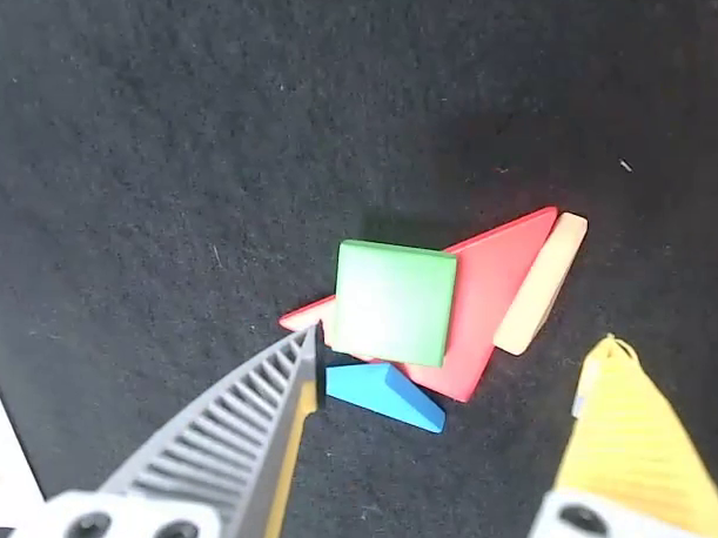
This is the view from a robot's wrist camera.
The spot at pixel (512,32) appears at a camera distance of 15.0 cm.
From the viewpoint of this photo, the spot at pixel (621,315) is 16.7 cm away.
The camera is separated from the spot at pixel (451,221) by 16.8 cm.
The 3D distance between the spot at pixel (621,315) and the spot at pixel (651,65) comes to 7.3 cm.
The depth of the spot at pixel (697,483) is 8.4 cm.
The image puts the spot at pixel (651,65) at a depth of 14.7 cm.
